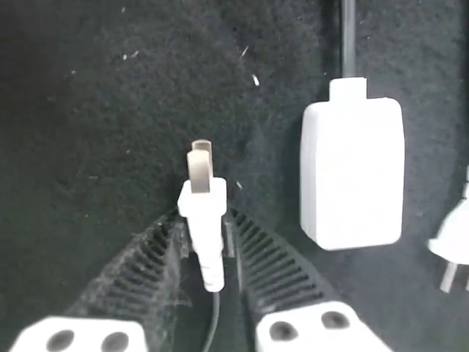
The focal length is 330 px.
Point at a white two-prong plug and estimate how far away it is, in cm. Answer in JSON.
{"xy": [201, 199], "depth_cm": 10.9}
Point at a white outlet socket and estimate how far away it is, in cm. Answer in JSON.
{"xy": [352, 175], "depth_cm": 10.8}
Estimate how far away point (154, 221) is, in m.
0.120
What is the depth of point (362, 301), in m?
0.139
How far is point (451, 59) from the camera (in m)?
0.126
